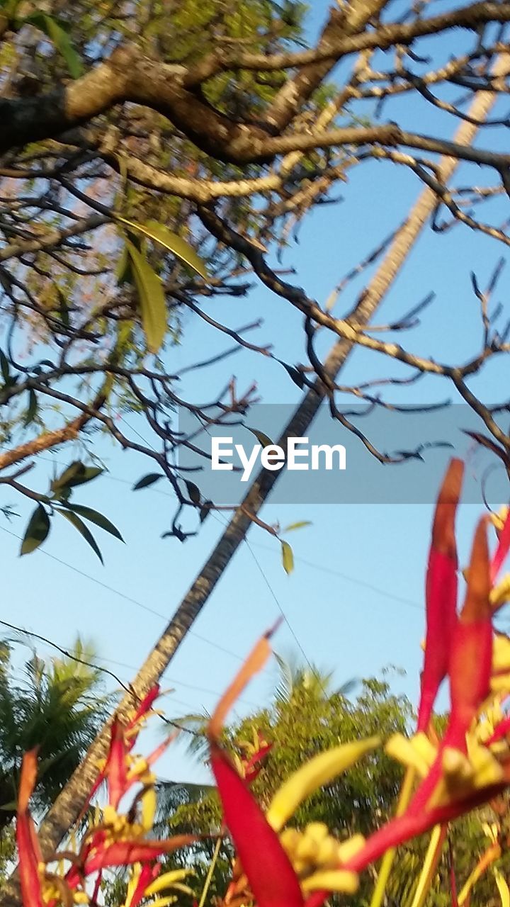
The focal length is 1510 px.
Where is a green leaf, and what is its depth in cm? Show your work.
Location: (149, 298)
Opposite edges: (128, 239), (159, 348)
Size in pixels = √((159 − 128)² + (348 − 239)²) = 113 px
Actual size ≈ 11.9 cm
Depth = focal length × actual size ÷ size in pixels = 1510 × 11.9 ÷ 113 = 159.0 cm
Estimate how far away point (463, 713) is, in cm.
47.6
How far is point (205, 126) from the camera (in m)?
1.55
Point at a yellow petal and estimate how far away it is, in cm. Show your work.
Location: (315, 778)
Opposite edges: (266, 816), (376, 737)
Size in pixels = √((376 − 266)² + (816 − 737)²) = 135 px
Actual size ≈ 4.1 cm
Depth = focal length × actual size ÷ size in pixels = 1510 × 4.1 ÷ 135 = 45.9 cm
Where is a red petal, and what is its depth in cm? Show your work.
Location: (441, 590)
Opposite edges: (425, 730), (454, 460)
Size in pixels = √((454 − 425)² + (730 − 460)²) = 272 px
Actual size ≈ 9.0 cm
Depth = focal length × actual size ÷ size in pixels = 1510 × 9.0 ÷ 272 = 50.0 cm
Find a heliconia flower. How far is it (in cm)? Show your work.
Location: (465, 686)
Opposite edges: (443, 797), (484, 520)
Size in pixels = √((484 − 443)² + (797 − 520)²) = 280 px
Actual size ≈ 8.9 cm
Depth = focal length × actual size ÷ size in pixels = 1510 × 8.9 ÷ 280 = 48.0 cm
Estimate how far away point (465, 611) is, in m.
0.48
